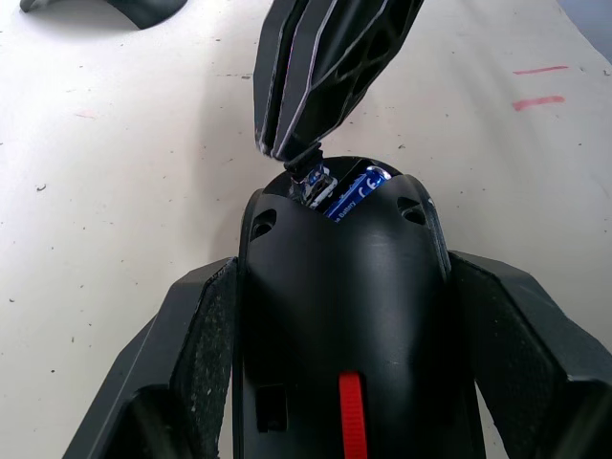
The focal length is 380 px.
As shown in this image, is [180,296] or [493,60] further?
[493,60]

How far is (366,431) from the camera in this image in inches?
2.78

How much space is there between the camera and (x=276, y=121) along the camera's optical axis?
0.096m

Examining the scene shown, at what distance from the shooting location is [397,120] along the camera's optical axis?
15.3 centimetres

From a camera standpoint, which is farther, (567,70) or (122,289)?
(567,70)

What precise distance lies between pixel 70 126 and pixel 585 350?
200 mm

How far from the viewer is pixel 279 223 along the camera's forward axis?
0.098m

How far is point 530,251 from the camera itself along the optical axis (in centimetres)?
11.8

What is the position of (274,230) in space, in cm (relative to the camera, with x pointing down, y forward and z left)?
(0.1, 9.8, 0.8)

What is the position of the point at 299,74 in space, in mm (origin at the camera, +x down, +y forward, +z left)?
(-35, 84, 2)

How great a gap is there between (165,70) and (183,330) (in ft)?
0.544

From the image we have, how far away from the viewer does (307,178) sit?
0.104 meters

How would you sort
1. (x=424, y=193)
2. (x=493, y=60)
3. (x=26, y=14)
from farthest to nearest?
1. (x=26, y=14)
2. (x=493, y=60)
3. (x=424, y=193)

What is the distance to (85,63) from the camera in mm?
197

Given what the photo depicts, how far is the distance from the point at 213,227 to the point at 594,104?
15.7 centimetres

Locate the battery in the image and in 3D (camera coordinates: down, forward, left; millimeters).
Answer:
[356, 193], at (-9, 100, -13)

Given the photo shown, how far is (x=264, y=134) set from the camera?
0.320 feet

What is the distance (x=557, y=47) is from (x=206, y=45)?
170mm
